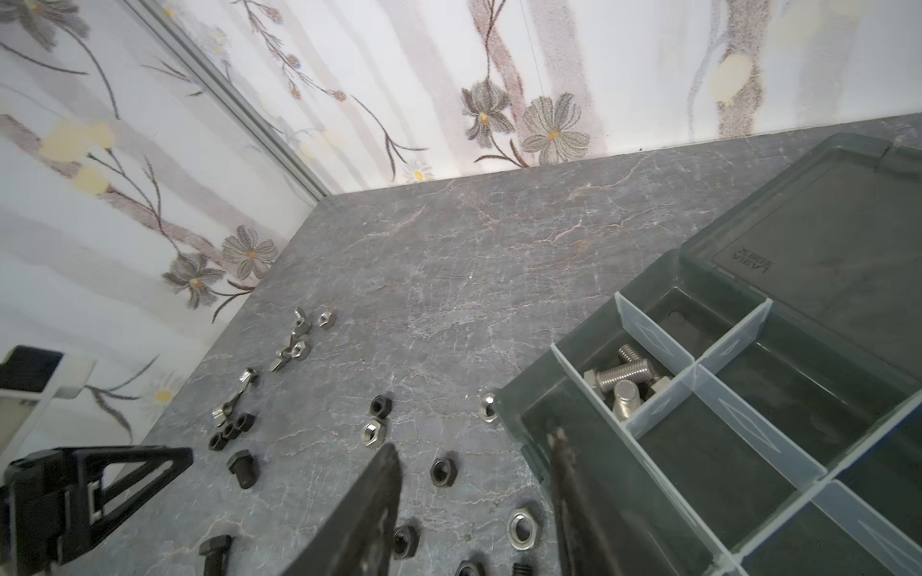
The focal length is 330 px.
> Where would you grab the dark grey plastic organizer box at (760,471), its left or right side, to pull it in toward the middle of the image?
Left.
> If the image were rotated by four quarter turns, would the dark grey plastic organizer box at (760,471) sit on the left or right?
Right.
